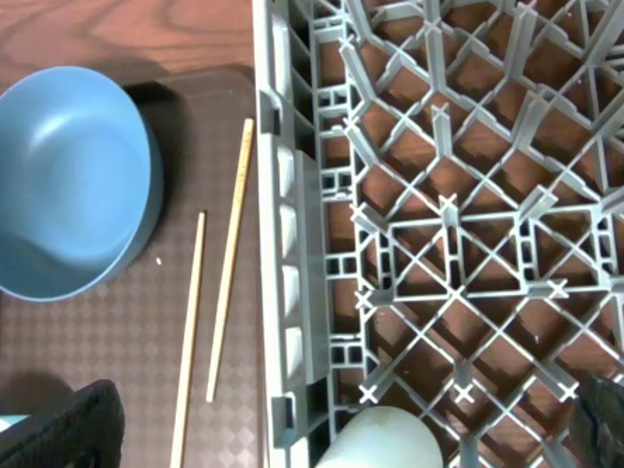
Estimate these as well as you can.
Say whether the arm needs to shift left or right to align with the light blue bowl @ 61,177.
Left.
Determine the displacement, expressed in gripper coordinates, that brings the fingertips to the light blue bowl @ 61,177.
271 mm to the left, 46 mm down, 352 mm forward.
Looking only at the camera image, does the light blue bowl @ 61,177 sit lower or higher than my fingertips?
Higher.
